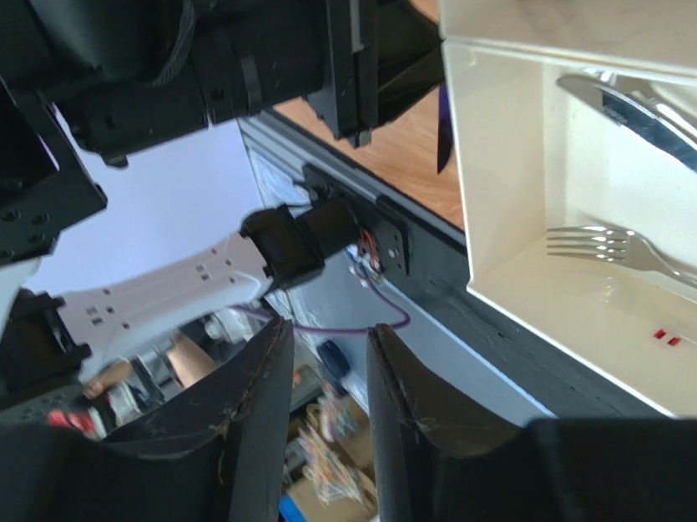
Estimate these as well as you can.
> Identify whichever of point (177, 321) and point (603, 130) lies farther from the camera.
Point (177, 321)
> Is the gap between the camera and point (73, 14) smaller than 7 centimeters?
No
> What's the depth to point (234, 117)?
25.0 centimeters
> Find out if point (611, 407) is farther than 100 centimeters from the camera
No
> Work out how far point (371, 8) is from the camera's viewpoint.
23.5 centimeters
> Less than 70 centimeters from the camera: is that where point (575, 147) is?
Yes
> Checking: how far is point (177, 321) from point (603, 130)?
37.2 centimeters
